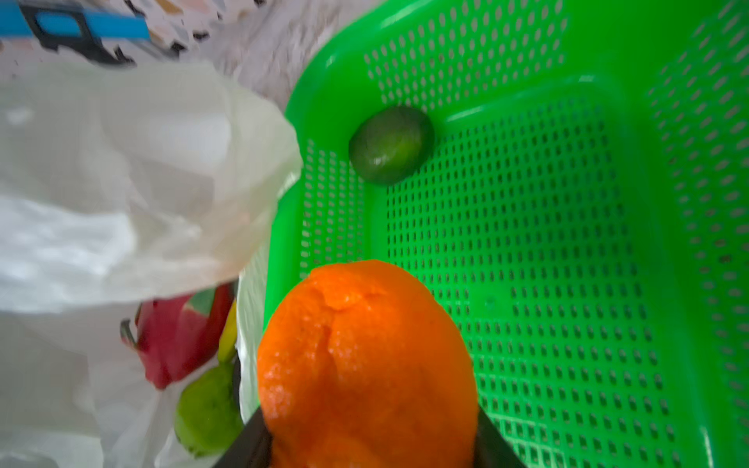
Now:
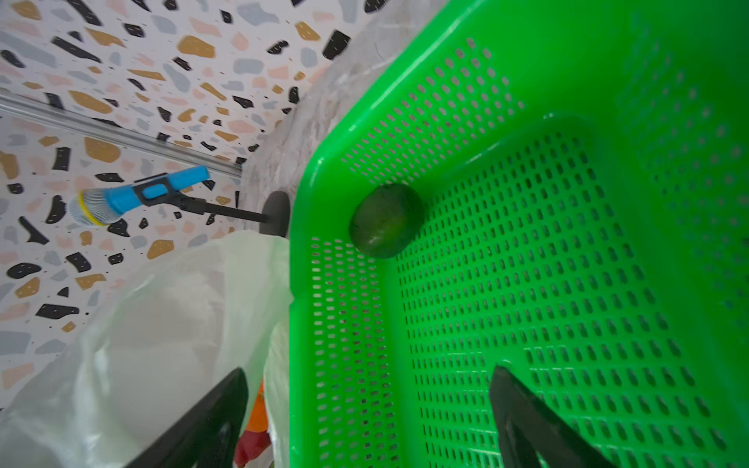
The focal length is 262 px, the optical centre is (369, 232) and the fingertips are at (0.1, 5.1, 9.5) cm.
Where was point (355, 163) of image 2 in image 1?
[375, 67]
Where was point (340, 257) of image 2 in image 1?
[333, 173]
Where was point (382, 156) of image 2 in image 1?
[401, 73]
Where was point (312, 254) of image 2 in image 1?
[307, 158]
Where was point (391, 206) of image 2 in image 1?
[409, 126]
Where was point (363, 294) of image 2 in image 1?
[349, 218]
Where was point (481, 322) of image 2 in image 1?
[472, 259]
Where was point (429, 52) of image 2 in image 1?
out of view
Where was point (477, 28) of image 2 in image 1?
out of view
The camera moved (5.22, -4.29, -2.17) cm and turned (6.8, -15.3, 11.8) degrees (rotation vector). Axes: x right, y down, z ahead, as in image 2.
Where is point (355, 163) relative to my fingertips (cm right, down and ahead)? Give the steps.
Same point in image 1: (375, 67)
Lens distortion: small
Corrected for the turn = (375, 67) rotated by (-6.8, 15.3, -11.8) degrees = (414, 99)
Shift in y = 99 - 163 = -64 px
Pixels from centre = 99 - 232 = -133 px
Depth = (focal length * move down - pixels from centre * move ahead) / shift = (262 * (-4.29) - (-133) * (-2.17)) / (-64) = (-1123.98 - 288.61) / (-64) = -1412.59 / (-64) = 22.1 cm
Right of the camera ~ -1.2 cm
Down from the camera ~ -5.5 cm
From the fingertips = (right, down, depth) - fingertips = (-1.2, -5.5, 22.1) - (0.1, 5.1, 9.5) = (-1.3, -10.6, 12.6) cm
Would closing now pinch that exact spot? no
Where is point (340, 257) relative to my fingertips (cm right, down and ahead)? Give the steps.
Same point in image 1: (333, 173)
Lens distortion: small
Corrected for the turn = (333, 173) rotated by (-6.8, 15.3, -11.8) degrees = (395, 206)
Shift in x = 395 - 340 = 55 px
Pixels from centre = 395 - 369 = 26 px
Depth = (focal length * move right - pixels from centre * move ahead) / shift = (262 * 5.22 - 26 * (-2.17)) / 55 = (1367.64 - (-56.42)) / 55 = 1424.06 / 55 = 25.9 cm
Right of the camera ~ -2.8 cm
Down from the camera ~ 2.3 cm
From the fingertips = (right, down, depth) - fingertips = (-2.8, 2.3, 25.9) - (0.1, 5.1, 9.5) = (-2.9, -2.8, 16.4) cm
Would closing now pinch that exact spot? no
